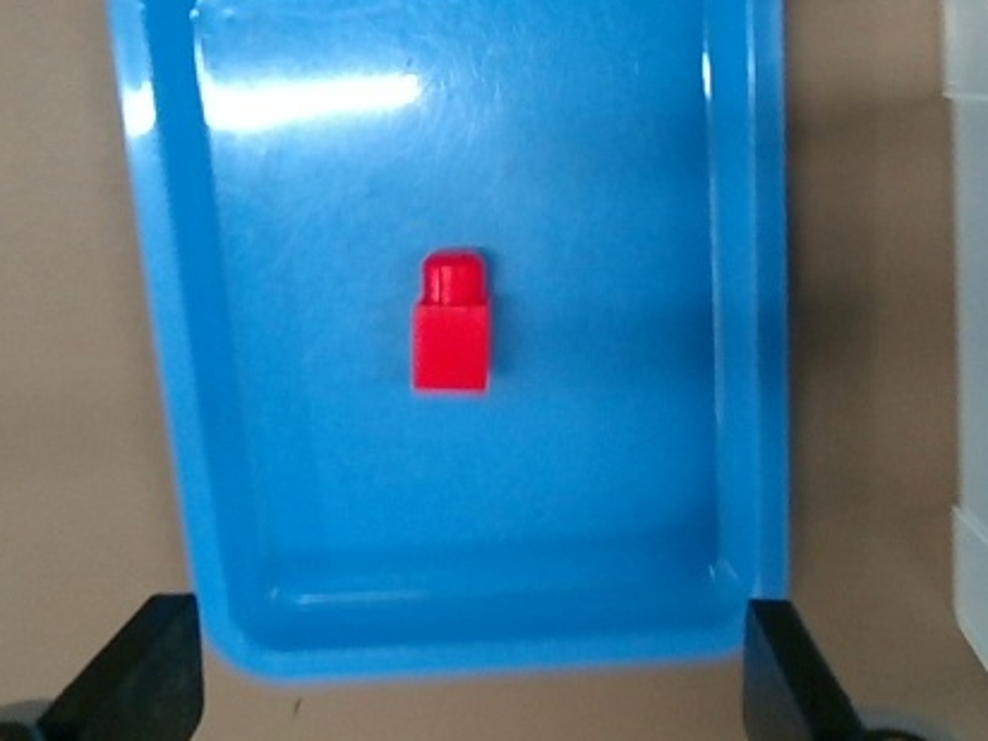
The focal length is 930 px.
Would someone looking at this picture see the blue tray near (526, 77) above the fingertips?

yes

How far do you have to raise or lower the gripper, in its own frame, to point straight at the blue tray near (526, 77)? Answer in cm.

up 13.7

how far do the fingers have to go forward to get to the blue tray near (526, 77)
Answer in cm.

24.4

